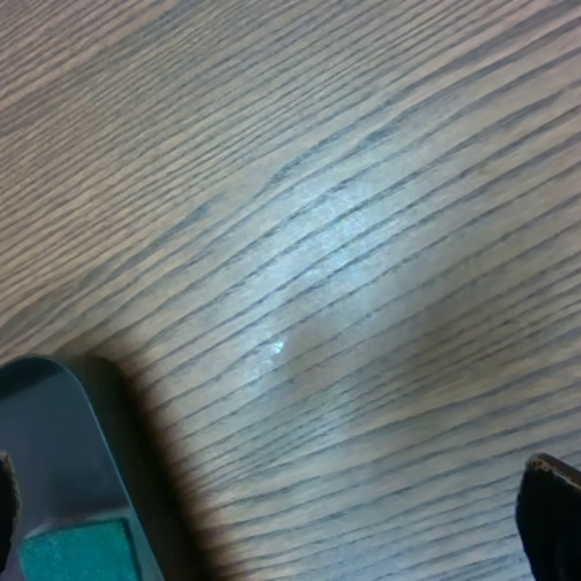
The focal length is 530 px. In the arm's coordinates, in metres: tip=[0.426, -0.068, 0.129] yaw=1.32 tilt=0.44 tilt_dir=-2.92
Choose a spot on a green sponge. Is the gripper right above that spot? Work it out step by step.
Green sponge: at (78, 554)
Where the gripper would land: (330, 357)
Error right in the image ≈ -0.116 m
Error up in the image ≈ -0.098 m
Image right, in the arm's axes = (cos(yaw), sin(yaw)) = (cos(1.32), sin(1.32)) = (0.248, 0.969)
Image up, in the arm's axes = (-sin(yaw), cos(yaw)) = (-0.969, 0.248)
Move = error right · image right + error up · image up = -0.116 · (0.248, 0.969) + (-0.098) · (-0.969, 0.248) = (0.066, -0.137) m
Target = tip + move = (0.426, -0.068) + (0.066, -0.137) = (0.492, -0.205) m
Distance to move = √(0.066² + (-0.137)²) = 0.152 m
Lined up (within 0.02 m)? 0.152 ≥ 0.02, so no
